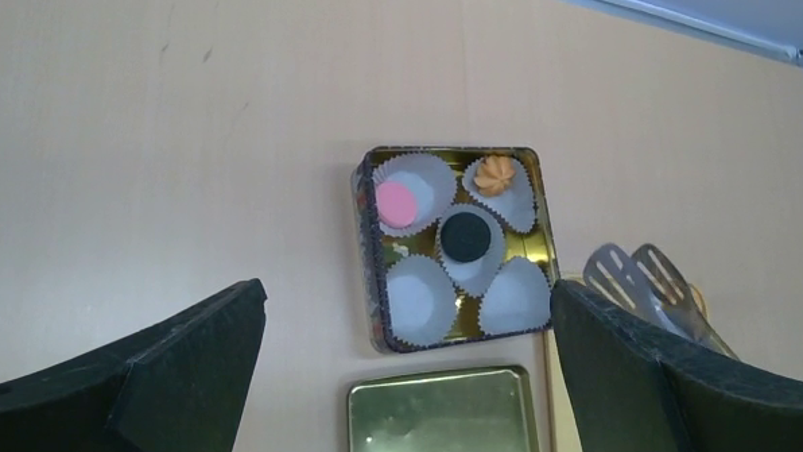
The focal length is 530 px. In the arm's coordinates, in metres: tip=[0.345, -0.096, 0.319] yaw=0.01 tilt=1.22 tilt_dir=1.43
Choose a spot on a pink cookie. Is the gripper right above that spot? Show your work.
Pink cookie: pixel (395, 200)
Going straight down, the gripper lands at: (276, 358)
Offset right in the image ≈ 0.088 m
Offset up in the image ≈ 0.136 m
Image right, in the arm's axes = (cos(yaw), sin(yaw)) = (cos(0.01), sin(0.01)) = (1.000, 0.010)
Image up, in the arm's axes = (-sin(yaw), cos(yaw)) = (-0.010, 1.000)
Move = offset right × image right + offset up × image up = 0.088 × (1.000, 0.010) + 0.136 × (-0.010, 1.000) = (0.087, 0.137) m
Target = tip + move = (0.345, -0.096) + (0.087, 0.137) = (0.432, 0.041) m
Distance to move = √(0.087² + 0.137²) = 0.162 m
Lined up (within 0.02 m)? 0.162 ≥ 0.02, so no
